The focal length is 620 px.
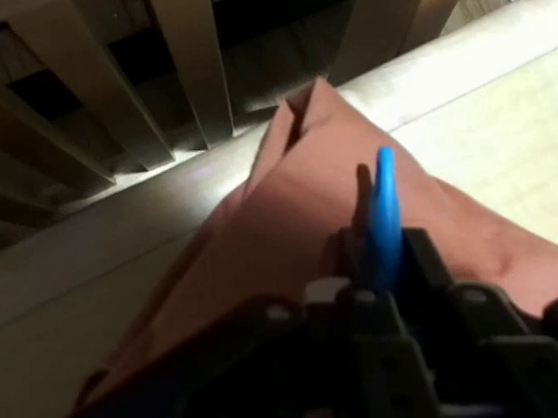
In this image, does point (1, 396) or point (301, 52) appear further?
point (301, 52)

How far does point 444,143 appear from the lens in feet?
0.803

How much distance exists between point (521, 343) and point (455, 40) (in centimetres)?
17.5

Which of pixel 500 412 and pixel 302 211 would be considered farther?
pixel 302 211

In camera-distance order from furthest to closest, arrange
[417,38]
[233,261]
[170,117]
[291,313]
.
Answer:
[170,117] → [417,38] → [233,261] → [291,313]

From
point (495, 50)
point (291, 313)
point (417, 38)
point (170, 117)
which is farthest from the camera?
point (170, 117)

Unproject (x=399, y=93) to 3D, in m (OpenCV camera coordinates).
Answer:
(0.048, -0.046, 0.244)

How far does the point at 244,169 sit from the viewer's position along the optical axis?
23.8 centimetres

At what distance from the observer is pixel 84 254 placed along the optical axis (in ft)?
0.762

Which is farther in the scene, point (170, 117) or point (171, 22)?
point (170, 117)

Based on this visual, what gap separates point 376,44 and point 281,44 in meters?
0.775

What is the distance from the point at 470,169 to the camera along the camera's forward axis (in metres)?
0.246

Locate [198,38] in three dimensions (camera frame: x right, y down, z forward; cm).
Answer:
(-3.4, -7.2, 25.8)

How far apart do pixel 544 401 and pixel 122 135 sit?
0.958 ft

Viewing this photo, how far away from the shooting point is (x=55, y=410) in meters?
0.227

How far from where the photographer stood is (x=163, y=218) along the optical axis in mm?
234

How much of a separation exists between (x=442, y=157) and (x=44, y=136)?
18.8 cm

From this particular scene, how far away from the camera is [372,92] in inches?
9.64

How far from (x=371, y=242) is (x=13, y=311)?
144 millimetres

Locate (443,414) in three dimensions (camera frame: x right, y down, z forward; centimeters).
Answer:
(2.3, 2.9, 8.8)

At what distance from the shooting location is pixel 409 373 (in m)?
0.096

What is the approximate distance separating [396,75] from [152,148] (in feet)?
0.636

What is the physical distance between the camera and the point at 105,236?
23.4 centimetres
